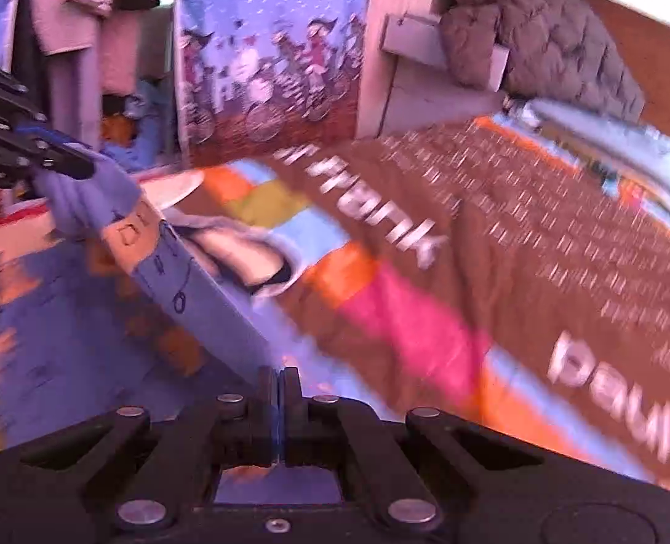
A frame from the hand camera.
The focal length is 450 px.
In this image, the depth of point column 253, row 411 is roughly 0.104 m.
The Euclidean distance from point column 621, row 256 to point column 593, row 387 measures 0.394 m.
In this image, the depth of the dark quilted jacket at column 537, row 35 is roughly 1.138 m.
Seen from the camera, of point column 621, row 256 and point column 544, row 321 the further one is point column 621, row 256.
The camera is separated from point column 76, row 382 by 0.266 m.
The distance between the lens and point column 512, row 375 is 0.405 m.
